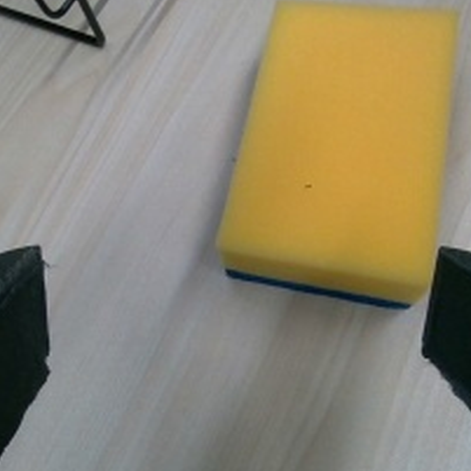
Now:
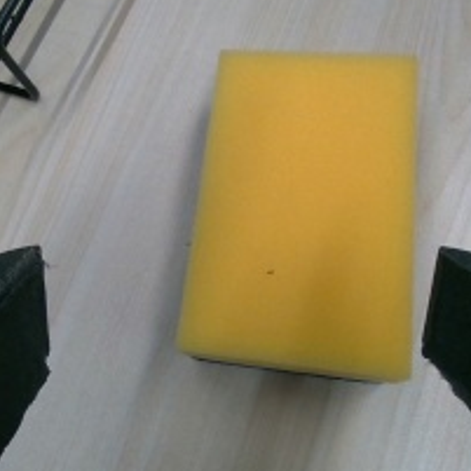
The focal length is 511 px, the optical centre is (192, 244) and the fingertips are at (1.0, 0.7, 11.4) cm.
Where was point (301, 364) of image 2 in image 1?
[330, 268]
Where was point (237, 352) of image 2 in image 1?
[272, 252]
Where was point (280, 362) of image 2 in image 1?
[311, 264]
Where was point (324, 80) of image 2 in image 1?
[370, 28]
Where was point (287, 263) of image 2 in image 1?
[323, 180]
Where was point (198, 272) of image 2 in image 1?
[240, 183]
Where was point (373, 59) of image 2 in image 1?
[417, 12]
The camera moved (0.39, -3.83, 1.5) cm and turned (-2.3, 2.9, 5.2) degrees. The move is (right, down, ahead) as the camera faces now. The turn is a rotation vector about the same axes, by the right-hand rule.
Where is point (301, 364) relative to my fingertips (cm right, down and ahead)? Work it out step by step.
In image 1: (330, 268)
Lens distortion: small
Corrected for the turn = (330, 268) rotated by (2.3, -2.9, -5.2) degrees = (303, 236)
Shift in y = 236 - 364 = -128 px
Pixels from centre = 236 - 244 = -8 px
Depth = (focal length × move down - pixels from centre × move ahead) / shift = (511 × (-3.83) - (-8) × 1.5) / (-128) = (-1957.13 - (-12)) / (-128) = -1945.13 / (-128) = 15.2 cm
Right of the camera = (x - centre x) × depth / focal length = (301 - 192) × 15.2 / 511 = 3.2 cm
Down from the camera = (y - centre y) × depth / focal length = (364 - 244) × 15.2 / 511 = 3.6 cm
Offset = (right, down, depth) - fingertips = (3.2, 3.6, 15.2) - (1.0, 0.7, 11.4) = (2.2, 2.9, 3.8) cm
Between the fingers? no
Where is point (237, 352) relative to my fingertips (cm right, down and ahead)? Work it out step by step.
In image 1: (272, 252)
Lens distortion: small
Corrected for the turn = (272, 252) rotated by (2.3, -2.9, -5.2) degrees = (245, 225)
Shift in y = 225 - 352 = -127 px
Pixels from centre = 225 - 244 = -19 px
Depth = (focal length × move down - pixels from centre × move ahead) / shift = (511 × (-3.83) - (-19) × 1.5) / (-127) = (-1957.13 - (-28.5)) / (-127) = -1928.63 / (-127) = 15.2 cm
Right of the camera = (x - centre x) × depth / focal length = (237 - 192) × 15.2 / 511 = 1.3 cm
Down from the camera = (y - centre y) × depth / focal length = (352 - 244) × 15.2 / 511 = 3.2 cm
Offset = (right, down, depth) - fingertips = (1.3, 3.2, 15.2) - (1.0, 0.7, 11.4) = (0.3, 2.5, 3.8) cm
Between the fingers? no
